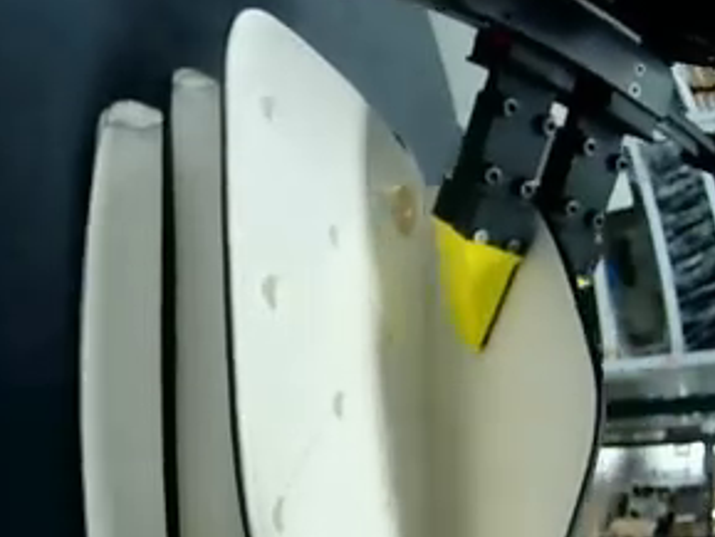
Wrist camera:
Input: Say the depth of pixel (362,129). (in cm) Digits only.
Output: 19.0
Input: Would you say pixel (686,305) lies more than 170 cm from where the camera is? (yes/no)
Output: Yes.
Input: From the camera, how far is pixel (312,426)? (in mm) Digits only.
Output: 123
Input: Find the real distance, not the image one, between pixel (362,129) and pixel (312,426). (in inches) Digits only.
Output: 4.4
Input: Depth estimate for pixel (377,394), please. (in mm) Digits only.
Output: 160
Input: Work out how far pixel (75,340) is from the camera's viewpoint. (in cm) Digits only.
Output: 12.5
